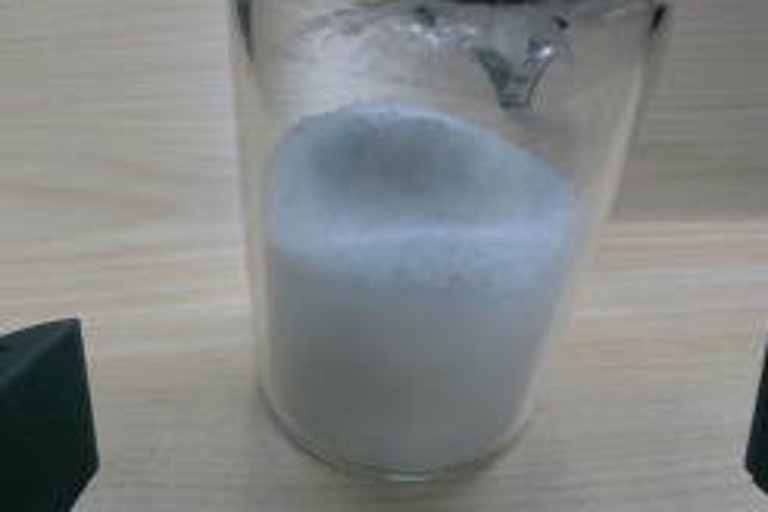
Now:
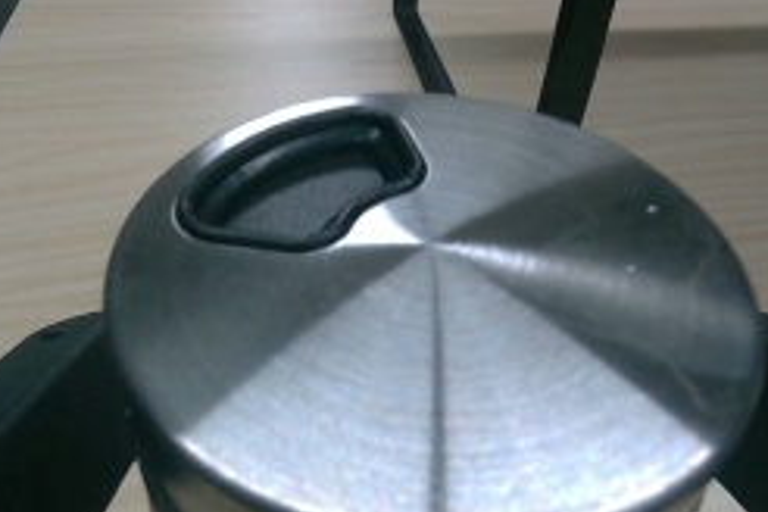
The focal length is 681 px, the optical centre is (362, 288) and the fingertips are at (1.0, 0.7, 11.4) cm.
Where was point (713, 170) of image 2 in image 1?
[723, 57]
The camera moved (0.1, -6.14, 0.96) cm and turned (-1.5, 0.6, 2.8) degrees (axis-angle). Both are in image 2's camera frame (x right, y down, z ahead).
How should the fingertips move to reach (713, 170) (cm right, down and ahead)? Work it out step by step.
Match in image 1: (723, 57)
Lens distortion: small
Without the rotation = (723, 57) rotated by (1.5, -0.6, -2.8) degrees = (705, 21)
Parallax in y = 21 - 170 = -149 px
Pixels from centre = 21 - 288 = -267 px
Depth = (focal length * move down - pixels from centre * move ahead) / parallax = (681 * (-6.14) - (-267) * 0.96) / (-149) = (-4181.34 - (-256.32)) / (-149) = -3925.02 / (-149) = 26.3 cm
Right of the camera ≈ 13.7 cm
Down from the camera ≈ -4.6 cm
From the fingertips = (right, down, depth) - fingertips = (13.7, -4.6, 26.3) - (1.0, 0.7, 11.4) = (12.7, -5.3, 14.9) cm
Would closing now pinch that exact spot? no
